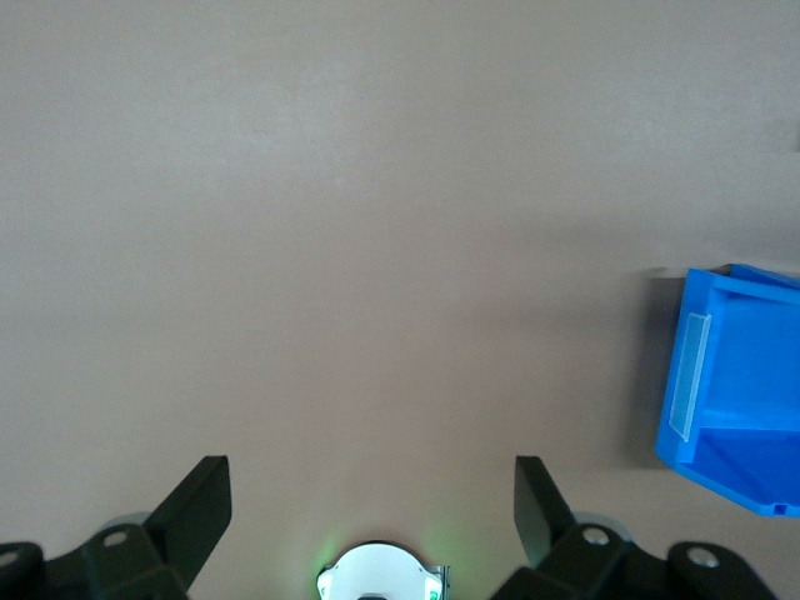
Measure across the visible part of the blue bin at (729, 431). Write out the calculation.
True size ≈ 24.9 cm
Opposite edges: (728, 275), (728, 498)
Apparent size = 498 − 275 = 223 px
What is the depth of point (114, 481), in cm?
72.1
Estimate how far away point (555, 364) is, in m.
0.628
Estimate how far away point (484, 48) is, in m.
0.533
